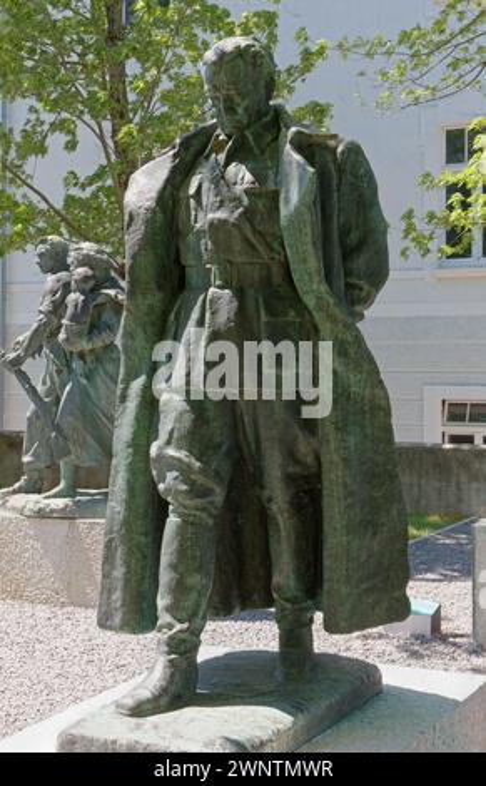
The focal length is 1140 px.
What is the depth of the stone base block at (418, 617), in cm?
753.9
